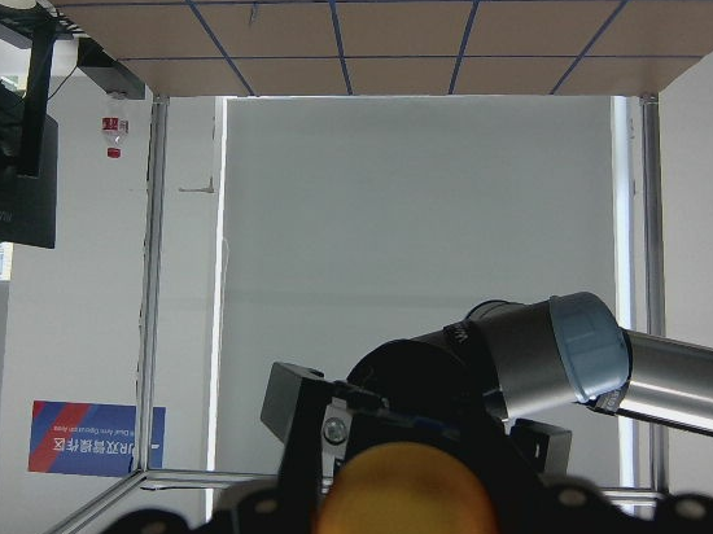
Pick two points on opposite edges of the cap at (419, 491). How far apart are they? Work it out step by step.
Real size ≈ 3.3 cm
Edges: (332, 491), (486, 491)
Size in pixels = 486 − 332 = 154 px
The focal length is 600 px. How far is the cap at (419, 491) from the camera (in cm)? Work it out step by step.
Distance from the camera = focal length × real size / size in pixels = 600 × 3.3 / 154 = 12.9 cm
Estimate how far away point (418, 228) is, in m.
2.400
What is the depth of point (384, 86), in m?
1.405
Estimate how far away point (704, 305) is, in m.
2.175
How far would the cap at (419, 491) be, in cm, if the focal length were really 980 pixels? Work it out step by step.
Distance from the camera = focal length × real size / size in pixels = 980 × 3.3 / 154 = 21.0 cm
